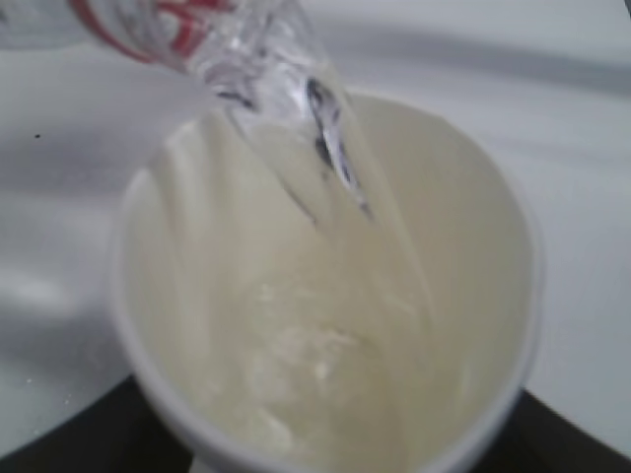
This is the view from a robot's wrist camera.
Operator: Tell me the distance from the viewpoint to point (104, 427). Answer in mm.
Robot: 75 millimeters
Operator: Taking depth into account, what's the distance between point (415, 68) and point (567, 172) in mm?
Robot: 121 millimeters
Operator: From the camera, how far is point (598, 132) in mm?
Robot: 303 millimeters
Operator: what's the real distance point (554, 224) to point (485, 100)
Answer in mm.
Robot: 105 millimeters
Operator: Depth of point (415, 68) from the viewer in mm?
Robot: 331 millimeters
